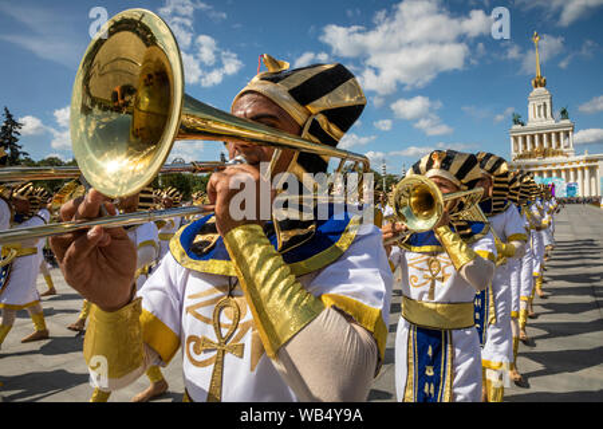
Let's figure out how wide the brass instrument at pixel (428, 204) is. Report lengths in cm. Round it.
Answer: Width-wise, the brass instrument at pixel (428, 204) comes in at 22 cm.
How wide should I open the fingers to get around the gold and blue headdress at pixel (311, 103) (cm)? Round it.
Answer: For the gold and blue headdress at pixel (311, 103), the width is 26 cm.
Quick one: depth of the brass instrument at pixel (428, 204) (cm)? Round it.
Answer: The scene depth at the brass instrument at pixel (428, 204) is 193 cm.
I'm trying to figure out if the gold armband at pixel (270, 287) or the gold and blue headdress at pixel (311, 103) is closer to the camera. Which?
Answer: Weighing the gold armband at pixel (270, 287) against the gold and blue headdress at pixel (311, 103) for camera distance, the nearer is the gold armband.
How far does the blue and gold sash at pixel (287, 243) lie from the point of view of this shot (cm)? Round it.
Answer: The distance between the lens and the blue and gold sash at pixel (287, 243) is 94 cm.
